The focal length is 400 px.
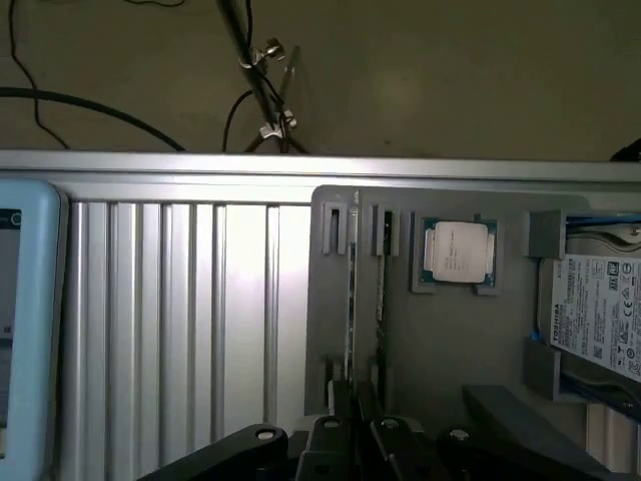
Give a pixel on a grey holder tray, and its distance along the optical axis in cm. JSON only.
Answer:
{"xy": [441, 341], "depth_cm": 28.9}

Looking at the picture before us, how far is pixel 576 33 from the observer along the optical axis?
3.801ft

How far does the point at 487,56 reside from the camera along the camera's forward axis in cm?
115.2

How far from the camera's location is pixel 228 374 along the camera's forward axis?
29.4 centimetres

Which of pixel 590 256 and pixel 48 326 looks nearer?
pixel 590 256

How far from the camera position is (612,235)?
218 mm

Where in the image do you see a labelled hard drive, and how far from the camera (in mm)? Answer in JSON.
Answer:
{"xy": [601, 311], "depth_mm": 221}

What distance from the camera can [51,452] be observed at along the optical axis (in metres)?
0.271

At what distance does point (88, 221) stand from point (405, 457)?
0.285 metres

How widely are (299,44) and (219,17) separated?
9.64 inches

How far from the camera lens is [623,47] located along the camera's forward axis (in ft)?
3.808

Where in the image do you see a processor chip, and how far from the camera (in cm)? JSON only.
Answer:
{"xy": [459, 251], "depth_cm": 27.5}

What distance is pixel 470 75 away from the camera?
115.1 centimetres

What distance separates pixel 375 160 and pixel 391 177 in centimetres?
1.8

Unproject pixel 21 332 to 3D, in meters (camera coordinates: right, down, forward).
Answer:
(-0.195, 0.057, 0.255)

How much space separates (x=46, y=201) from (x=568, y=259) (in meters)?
0.343

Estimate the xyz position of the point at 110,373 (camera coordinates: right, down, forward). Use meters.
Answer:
(-0.157, 0.096, 0.294)

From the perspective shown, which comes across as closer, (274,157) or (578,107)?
(274,157)

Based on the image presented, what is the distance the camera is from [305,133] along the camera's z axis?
1134mm

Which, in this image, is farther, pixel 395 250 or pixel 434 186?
pixel 434 186
